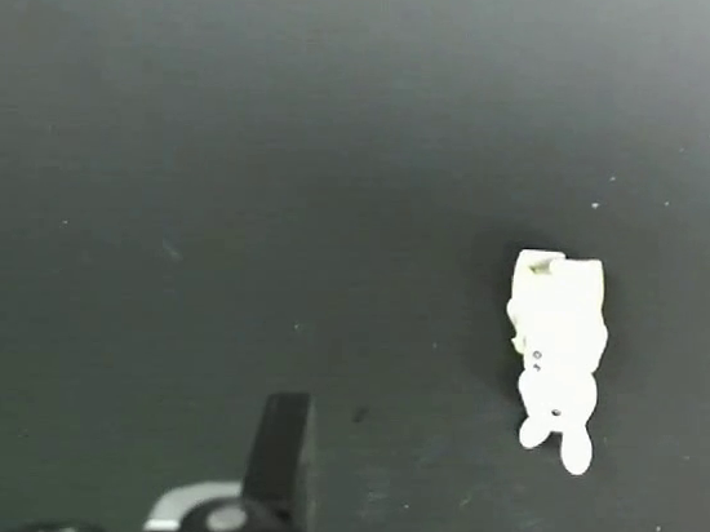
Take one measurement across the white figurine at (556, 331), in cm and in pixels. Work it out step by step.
Actual size ≈ 7.9 cm
Opposite edges: (556, 252), (556, 431)
Size in pixels = 431 − 252 = 179 px
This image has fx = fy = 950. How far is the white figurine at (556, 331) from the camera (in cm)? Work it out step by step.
Distance = focal length × actual size ÷ size in pixels = 950 × 7.9 ÷ 179 = 41.9 cm
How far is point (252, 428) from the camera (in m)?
0.47
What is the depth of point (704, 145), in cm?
38.0
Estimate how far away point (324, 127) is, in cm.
40.8
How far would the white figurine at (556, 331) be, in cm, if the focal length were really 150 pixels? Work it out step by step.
Distance = focal length × actual size ÷ size in pixels = 150 × 7.9 ÷ 179 = 6.6 cm
